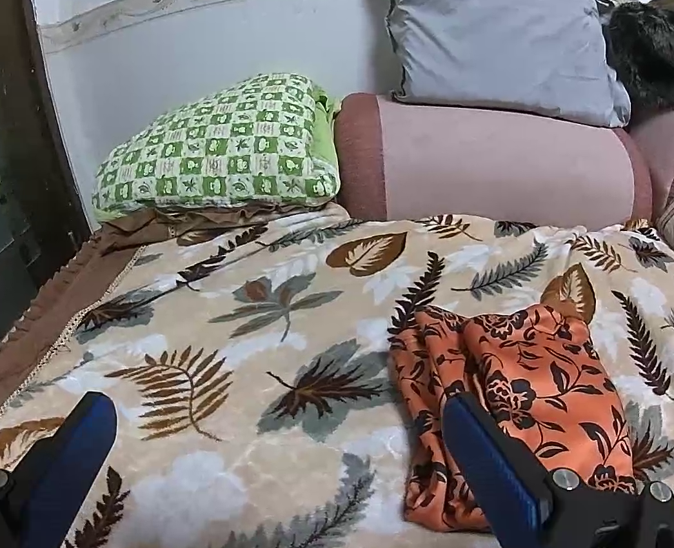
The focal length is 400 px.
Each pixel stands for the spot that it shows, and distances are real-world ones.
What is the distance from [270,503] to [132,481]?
0.450 feet

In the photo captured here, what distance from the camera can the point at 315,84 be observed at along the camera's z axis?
90.7 centimetres

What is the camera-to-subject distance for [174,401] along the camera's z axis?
395 millimetres

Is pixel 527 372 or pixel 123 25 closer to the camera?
pixel 527 372

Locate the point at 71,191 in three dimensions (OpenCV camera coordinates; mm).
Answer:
(-831, -272, 1031)

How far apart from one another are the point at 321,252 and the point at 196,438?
1.275 feet

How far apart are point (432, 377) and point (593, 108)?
85.4 cm

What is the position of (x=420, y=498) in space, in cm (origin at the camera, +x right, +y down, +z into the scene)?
(7.5, 18.3, 28.5)

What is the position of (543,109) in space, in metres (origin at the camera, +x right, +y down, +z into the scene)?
(0.502, -0.383, 0.790)

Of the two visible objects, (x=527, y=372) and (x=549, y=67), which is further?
(x=549, y=67)

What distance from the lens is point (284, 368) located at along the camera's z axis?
445 mm

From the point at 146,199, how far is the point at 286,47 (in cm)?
55.1

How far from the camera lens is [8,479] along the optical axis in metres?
0.05

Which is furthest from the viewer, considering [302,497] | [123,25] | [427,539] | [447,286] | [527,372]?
[123,25]

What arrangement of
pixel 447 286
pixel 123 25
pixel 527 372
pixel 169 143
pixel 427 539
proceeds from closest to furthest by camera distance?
pixel 427 539, pixel 527 372, pixel 447 286, pixel 169 143, pixel 123 25

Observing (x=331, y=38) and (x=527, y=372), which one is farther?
(x=331, y=38)

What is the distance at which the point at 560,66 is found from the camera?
0.75m

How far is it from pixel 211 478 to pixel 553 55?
1043mm

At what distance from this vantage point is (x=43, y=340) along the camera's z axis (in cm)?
44.3

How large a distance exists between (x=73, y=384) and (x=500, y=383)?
0.48 meters

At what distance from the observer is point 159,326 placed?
0.51 m

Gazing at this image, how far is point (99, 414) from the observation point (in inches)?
3.59

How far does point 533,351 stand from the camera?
0.39m
